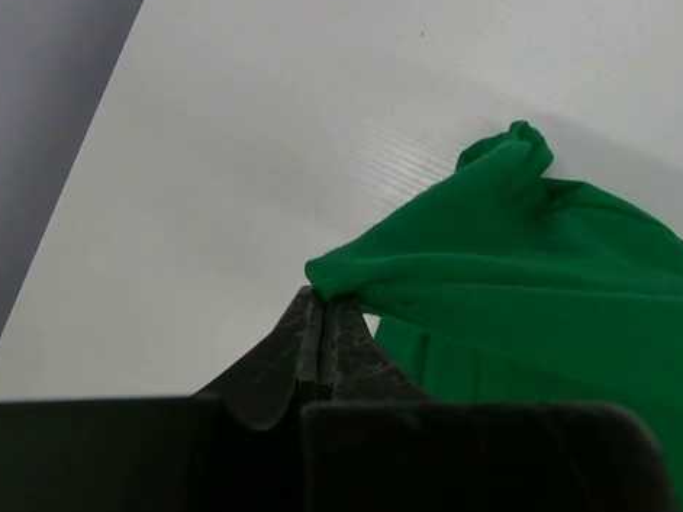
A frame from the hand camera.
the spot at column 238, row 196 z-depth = 34.7 centimetres.
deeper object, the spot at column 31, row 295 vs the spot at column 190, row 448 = The spot at column 31, row 295.
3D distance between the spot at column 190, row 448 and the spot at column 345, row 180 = 29.4 centimetres.
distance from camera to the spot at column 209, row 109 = 35.3 centimetres.
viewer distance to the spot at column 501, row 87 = 30.1 centimetres.
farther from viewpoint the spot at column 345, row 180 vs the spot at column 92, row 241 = The spot at column 92, row 241.
